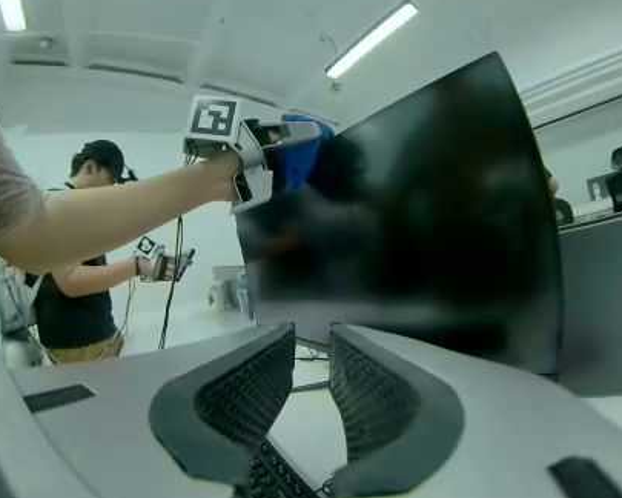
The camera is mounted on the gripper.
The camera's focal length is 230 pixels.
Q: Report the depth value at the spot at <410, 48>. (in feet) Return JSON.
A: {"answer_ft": 7.2}
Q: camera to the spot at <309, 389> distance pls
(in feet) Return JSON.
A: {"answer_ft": 1.7}
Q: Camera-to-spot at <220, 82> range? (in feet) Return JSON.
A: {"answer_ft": 8.4}
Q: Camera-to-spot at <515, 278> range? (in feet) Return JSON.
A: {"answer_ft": 0.6}
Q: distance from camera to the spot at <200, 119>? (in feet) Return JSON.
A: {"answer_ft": 0.8}
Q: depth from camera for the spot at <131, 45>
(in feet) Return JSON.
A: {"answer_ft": 5.3}
